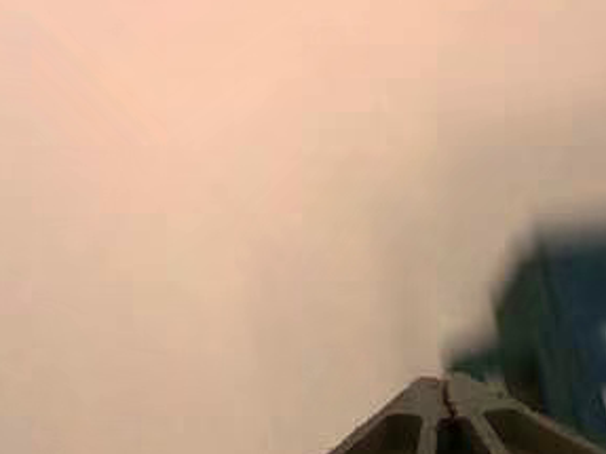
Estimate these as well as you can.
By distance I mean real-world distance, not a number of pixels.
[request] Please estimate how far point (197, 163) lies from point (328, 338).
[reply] 11.7 cm
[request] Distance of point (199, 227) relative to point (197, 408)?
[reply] 9.3 cm
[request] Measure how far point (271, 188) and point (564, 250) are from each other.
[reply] 16.9 cm
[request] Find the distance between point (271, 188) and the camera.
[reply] 48.4 cm
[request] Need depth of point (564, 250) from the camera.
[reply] 37.5 cm
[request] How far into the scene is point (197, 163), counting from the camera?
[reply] 49.0 cm
